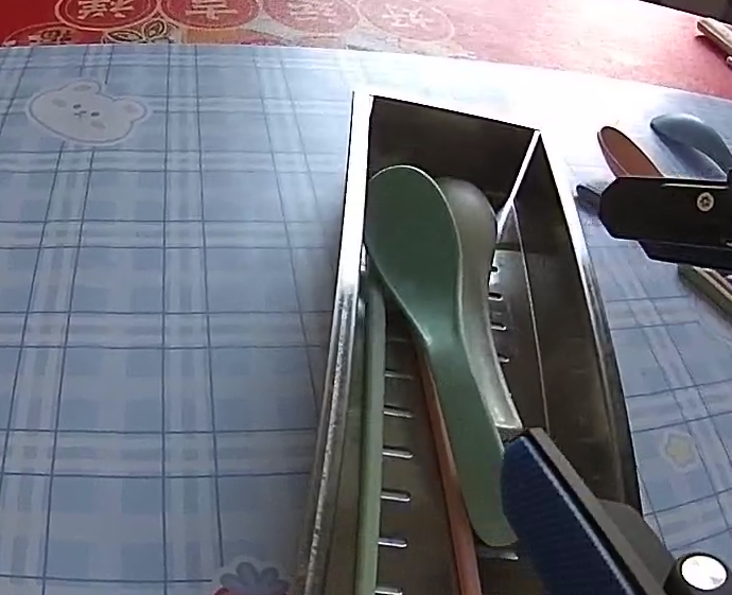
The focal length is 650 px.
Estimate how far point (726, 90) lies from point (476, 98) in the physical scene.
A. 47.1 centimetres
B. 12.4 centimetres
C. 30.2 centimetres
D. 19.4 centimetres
C

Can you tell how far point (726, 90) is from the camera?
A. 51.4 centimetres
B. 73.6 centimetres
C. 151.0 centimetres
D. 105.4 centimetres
A

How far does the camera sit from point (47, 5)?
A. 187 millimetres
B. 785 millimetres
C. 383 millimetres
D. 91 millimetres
C

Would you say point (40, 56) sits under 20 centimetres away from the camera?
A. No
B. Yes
A

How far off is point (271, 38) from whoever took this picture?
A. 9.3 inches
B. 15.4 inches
B

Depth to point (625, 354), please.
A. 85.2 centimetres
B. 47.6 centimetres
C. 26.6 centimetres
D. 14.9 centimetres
C

